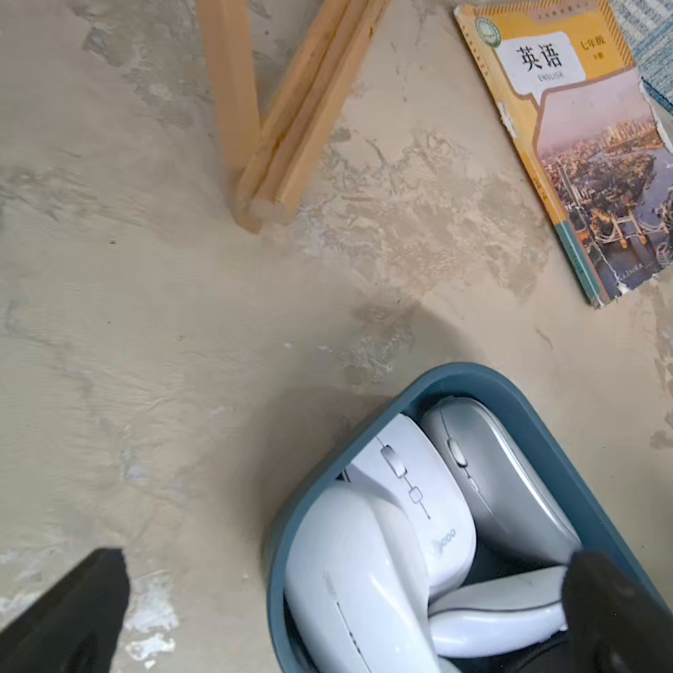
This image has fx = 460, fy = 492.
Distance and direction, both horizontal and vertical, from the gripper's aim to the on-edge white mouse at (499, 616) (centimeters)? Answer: right by 6.9 centimetres / down by 12.8 centimetres
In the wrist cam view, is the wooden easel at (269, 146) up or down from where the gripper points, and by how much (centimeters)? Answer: up by 4.9 centimetres
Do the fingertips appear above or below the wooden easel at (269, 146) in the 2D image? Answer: below
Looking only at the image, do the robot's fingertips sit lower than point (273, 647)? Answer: no
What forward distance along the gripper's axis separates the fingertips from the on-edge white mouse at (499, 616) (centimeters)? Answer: about 6.9 centimetres
